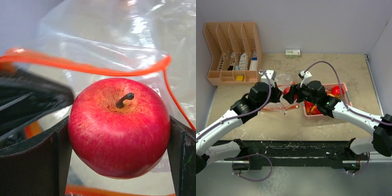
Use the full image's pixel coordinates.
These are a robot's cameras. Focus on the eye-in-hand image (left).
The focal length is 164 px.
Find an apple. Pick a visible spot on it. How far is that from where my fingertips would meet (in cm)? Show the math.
Where the fingertips would meet: pixel (120, 119), depth ≈ 15.0 cm
Apple: pixel (119, 120), depth ≈ 10.4 cm
Ahead = object depth - fingertip depth = 10.4 - 15.0 = -4.6 cm
Right of the fingertips ≈ 0.0 cm
Down from the fingertips ≈ -0.4 cm
Distance = sqrt(ahead^2 + right^2 + down^2) = sqrt((-4.6)^2 + 0.0^2 + (-0.4)^2) = 4.6 cm
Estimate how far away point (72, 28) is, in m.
0.532
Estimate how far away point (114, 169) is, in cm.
10.1
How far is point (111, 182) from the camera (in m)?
0.341
